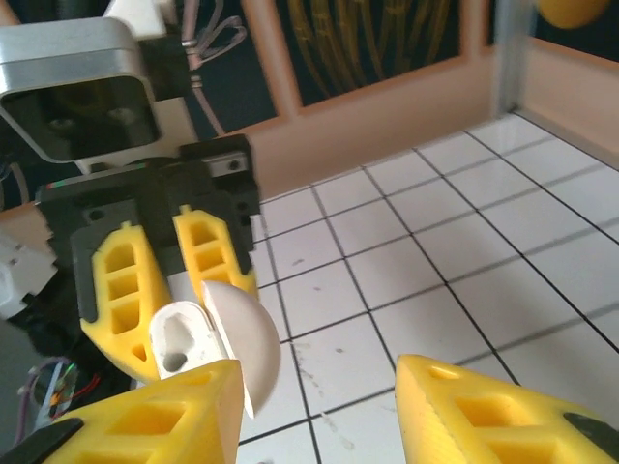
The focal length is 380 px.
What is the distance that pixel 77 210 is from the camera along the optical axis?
0.162 m

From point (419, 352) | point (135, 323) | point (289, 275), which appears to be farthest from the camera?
point (289, 275)

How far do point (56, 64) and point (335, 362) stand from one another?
1.254ft

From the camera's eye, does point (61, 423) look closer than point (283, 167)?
Yes

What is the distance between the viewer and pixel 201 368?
83 millimetres

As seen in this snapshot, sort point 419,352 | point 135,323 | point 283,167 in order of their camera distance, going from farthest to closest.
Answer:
point 283,167 > point 419,352 > point 135,323

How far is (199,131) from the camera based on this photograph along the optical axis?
0.670 meters

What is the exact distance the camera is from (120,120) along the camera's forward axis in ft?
0.418

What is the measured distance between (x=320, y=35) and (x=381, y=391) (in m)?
0.543

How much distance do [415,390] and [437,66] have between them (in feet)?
2.425

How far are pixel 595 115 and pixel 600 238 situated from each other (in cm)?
25.5

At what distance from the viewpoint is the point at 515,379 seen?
0.363 metres

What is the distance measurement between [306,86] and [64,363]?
56.7 cm

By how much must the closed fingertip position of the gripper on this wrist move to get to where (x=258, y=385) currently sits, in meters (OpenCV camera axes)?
(-0.017, 0.011, 0.022)

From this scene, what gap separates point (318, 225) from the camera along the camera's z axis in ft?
1.989

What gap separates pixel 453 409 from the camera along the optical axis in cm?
6.4

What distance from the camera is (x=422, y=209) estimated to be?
57.3 cm

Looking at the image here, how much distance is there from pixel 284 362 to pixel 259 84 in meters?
0.456

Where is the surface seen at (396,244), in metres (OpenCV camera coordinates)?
(0.121, 0.011, 0.534)

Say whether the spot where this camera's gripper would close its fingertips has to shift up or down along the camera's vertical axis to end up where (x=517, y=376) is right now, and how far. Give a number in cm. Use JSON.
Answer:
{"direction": "down", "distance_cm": 10.1}

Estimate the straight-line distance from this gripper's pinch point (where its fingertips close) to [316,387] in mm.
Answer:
340

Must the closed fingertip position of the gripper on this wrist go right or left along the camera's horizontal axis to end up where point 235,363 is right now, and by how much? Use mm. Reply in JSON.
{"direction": "left", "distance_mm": 19}

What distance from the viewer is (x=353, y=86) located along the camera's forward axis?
2.242 feet

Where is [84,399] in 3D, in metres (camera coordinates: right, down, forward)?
(-0.268, 0.196, 0.452)

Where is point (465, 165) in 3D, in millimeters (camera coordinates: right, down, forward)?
(257, -116, 626)

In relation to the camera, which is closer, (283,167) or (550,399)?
(550,399)

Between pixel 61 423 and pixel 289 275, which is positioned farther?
pixel 289 275
